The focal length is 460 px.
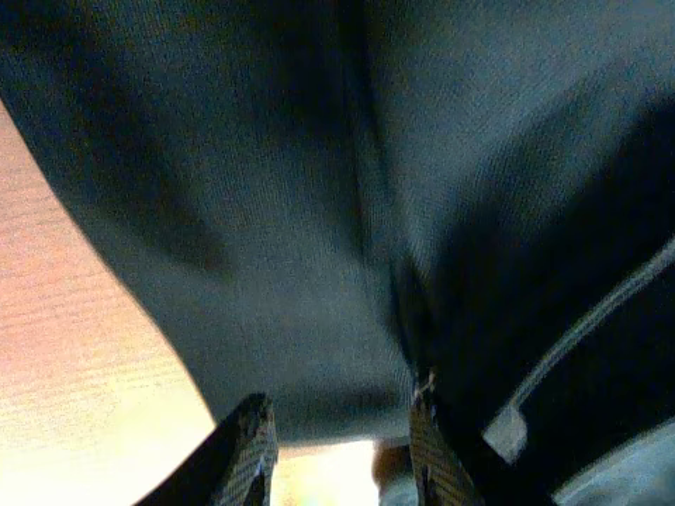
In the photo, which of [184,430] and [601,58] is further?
[184,430]

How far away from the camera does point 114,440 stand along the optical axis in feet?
0.536

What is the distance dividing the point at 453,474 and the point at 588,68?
0.083 metres

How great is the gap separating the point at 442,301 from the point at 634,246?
0.057 metres

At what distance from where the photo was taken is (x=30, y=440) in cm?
15.6

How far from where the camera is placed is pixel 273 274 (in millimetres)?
118

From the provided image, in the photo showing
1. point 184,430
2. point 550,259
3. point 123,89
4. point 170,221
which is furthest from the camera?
point 184,430

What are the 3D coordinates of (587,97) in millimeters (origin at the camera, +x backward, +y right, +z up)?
(-97, 54, 34)

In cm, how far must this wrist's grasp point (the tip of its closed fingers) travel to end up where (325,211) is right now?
4.5

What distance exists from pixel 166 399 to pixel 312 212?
8.9 cm

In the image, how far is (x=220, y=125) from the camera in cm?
9.1

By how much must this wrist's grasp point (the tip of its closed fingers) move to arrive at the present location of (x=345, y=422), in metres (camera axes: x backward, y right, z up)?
(-0.069, 0.002, -0.027)

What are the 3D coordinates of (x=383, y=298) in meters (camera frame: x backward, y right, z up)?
(-0.128, 0.013, -0.013)

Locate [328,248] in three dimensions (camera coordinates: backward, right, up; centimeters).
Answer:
(-11.5, -0.2, 0.1)

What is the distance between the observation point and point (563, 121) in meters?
0.101

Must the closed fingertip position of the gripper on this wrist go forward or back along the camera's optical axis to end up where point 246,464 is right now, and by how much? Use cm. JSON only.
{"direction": "back", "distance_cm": 2.1}

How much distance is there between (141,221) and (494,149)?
0.081 m

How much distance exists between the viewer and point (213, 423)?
165mm

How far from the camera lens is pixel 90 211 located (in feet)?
0.328

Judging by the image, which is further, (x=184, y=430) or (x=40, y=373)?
(x=184, y=430)

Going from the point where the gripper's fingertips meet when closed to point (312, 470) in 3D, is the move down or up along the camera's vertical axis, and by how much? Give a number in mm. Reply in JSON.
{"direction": "down", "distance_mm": 63}

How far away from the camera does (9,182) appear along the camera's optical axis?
93 mm

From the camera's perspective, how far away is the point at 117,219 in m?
0.102

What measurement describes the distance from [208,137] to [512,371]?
0.116m

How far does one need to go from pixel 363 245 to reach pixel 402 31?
0.167 feet

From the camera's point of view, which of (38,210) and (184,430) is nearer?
(38,210)

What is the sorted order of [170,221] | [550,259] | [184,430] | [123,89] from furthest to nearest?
1. [184,430]
2. [550,259]
3. [170,221]
4. [123,89]
